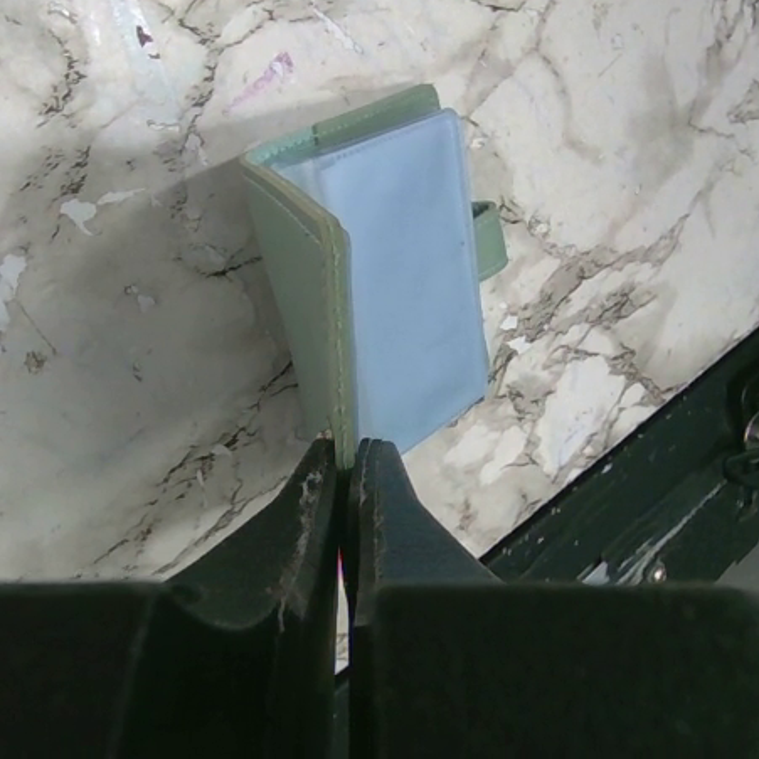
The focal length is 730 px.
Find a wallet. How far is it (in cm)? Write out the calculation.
Location: (381, 244)
Edges: (347, 113), (431, 432)
Apparent size = sqrt((431 - 347)**2 + (432 - 113)**2) = 330 px
Actual size ~ 10.2 cm
Distance = focal length * actual size / apparent size = 730 * 10.2 / 330 = 22.6 cm
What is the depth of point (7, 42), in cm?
16.3
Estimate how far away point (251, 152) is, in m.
0.200
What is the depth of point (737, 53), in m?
0.332
